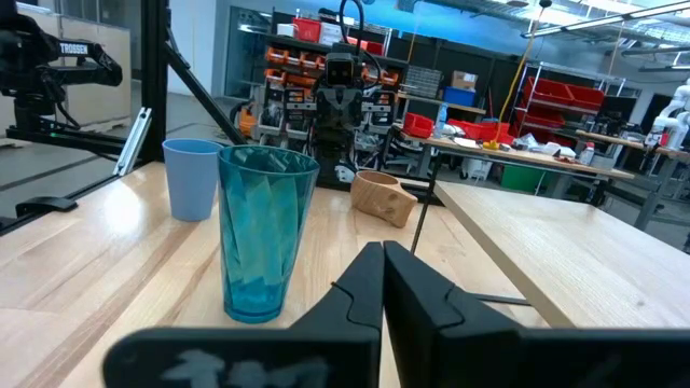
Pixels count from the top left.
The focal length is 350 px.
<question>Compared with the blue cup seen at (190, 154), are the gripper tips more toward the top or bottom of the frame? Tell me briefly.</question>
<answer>The gripper tips are nearer the bottom of the frame than the blue cup seen at (190, 154).</answer>
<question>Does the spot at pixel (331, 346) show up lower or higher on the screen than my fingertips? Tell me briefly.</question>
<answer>The spot at pixel (331, 346) is lower in the shot.</answer>
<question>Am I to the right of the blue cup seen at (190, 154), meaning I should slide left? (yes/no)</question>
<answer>Yes</answer>
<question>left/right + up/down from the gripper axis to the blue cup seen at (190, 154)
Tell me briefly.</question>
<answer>Move the gripper 0.218 meters left and 0.055 meters down.</answer>
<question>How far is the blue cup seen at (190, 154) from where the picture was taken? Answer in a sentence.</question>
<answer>The picture puts the blue cup seen at (190, 154) at a depth of 0.459 meters.</answer>
